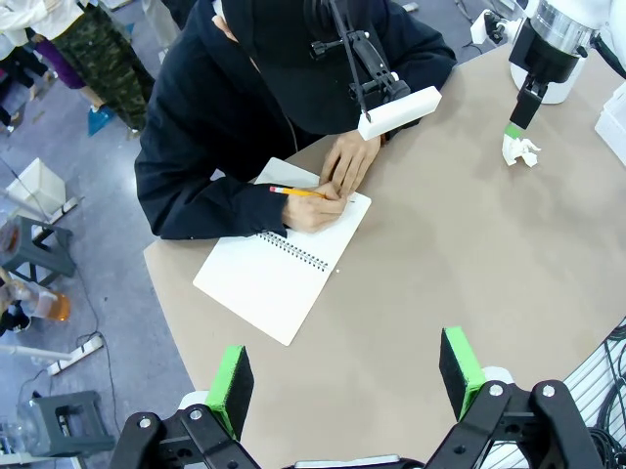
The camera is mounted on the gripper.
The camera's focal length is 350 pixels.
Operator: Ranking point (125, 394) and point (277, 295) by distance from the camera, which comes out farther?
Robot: point (125, 394)
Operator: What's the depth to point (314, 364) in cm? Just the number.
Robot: 52.8
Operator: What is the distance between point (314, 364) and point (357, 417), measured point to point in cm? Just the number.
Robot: 10.7
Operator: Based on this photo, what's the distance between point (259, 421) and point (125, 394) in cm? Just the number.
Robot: 133.8
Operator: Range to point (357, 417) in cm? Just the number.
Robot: 49.0
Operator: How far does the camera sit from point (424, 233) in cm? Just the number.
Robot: 55.9
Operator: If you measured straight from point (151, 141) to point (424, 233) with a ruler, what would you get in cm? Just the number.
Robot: 49.1
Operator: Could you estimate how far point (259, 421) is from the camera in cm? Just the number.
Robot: 51.4
